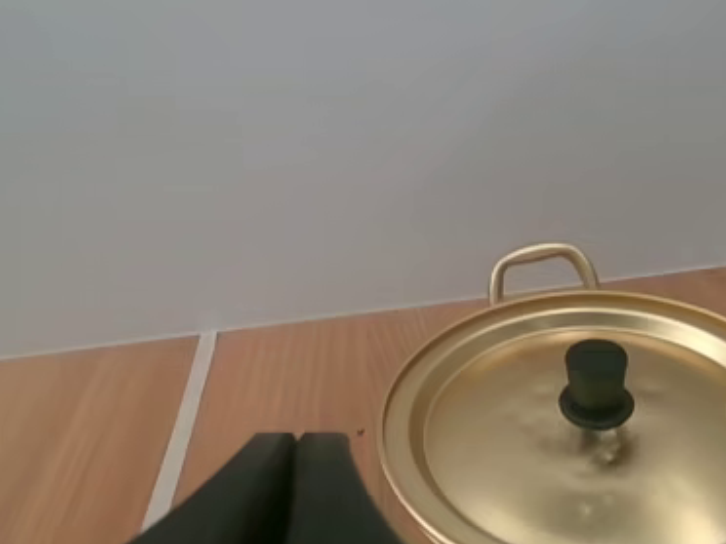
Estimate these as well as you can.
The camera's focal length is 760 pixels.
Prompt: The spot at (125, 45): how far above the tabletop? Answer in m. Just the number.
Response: 0.198

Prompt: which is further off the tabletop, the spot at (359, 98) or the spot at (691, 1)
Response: spot at (691, 1)

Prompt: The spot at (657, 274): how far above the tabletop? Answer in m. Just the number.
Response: 0.000

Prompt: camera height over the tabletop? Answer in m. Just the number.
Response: 0.282

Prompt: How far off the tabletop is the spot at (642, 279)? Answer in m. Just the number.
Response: 0.000

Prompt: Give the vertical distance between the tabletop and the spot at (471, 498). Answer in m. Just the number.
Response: 0.071

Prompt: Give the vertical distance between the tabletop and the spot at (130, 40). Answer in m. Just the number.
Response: 0.200

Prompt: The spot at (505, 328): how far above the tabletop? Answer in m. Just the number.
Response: 0.071

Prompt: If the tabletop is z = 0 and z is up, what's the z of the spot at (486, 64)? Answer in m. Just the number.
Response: 0.156

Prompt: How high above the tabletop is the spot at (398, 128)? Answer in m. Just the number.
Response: 0.126

